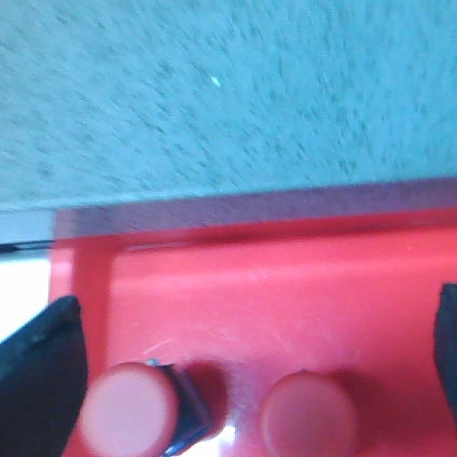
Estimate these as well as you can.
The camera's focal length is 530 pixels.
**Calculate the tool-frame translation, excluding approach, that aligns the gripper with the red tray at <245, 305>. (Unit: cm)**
1.0cm to the left and 8.8cm down

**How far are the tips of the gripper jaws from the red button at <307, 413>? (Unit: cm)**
9.2cm

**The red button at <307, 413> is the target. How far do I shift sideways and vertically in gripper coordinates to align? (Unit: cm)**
1.5cm to the right and 7.3cm down

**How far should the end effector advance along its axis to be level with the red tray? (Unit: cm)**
14.5cm

